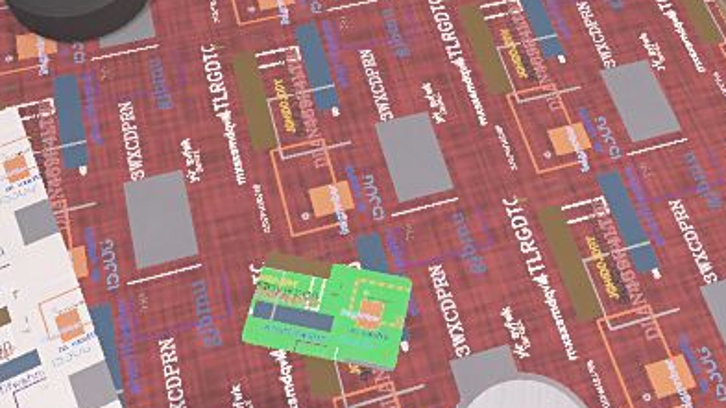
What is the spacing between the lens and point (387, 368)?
0.491 meters

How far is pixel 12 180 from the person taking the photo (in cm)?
53.7

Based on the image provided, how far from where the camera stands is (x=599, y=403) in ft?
1.586

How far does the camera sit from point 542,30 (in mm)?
580

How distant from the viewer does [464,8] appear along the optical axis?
0.587 metres
